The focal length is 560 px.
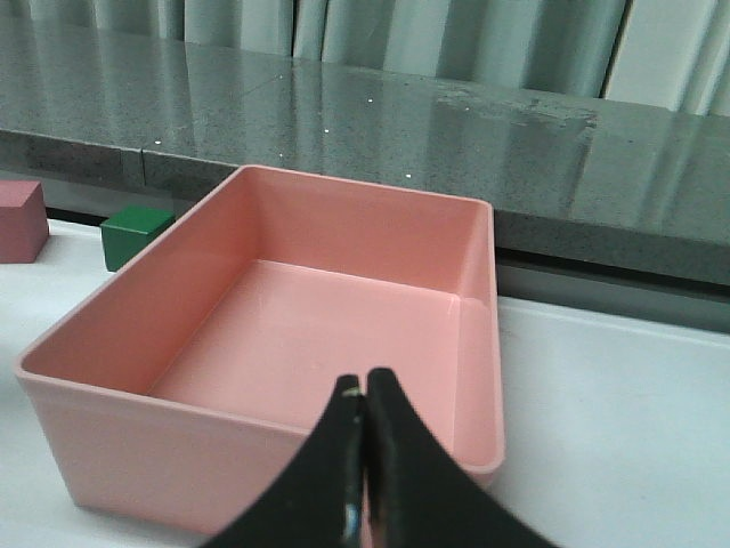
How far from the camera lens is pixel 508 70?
3.624 feet

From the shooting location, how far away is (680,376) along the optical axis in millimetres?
493

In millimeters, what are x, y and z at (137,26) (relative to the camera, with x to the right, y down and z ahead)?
(-471, -492, 1192)

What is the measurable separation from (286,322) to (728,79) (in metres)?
0.991

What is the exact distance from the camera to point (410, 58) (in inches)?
44.36

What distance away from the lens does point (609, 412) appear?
1.449 feet

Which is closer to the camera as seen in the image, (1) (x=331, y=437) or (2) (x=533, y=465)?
(1) (x=331, y=437)

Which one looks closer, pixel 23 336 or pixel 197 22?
pixel 23 336

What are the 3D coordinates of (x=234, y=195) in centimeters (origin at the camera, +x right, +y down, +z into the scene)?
(-11.5, -5.9, 51.0)

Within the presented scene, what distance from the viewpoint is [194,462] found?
28.0 cm

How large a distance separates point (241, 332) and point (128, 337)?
11.5 cm

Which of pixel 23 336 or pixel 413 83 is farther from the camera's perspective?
pixel 413 83

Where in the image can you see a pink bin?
(478,343)

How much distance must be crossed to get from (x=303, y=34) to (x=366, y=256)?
72.5cm

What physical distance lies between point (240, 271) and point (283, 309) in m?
0.070

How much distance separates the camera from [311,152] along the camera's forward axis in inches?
24.71

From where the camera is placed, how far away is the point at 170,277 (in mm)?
413

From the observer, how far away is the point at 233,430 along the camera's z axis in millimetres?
262
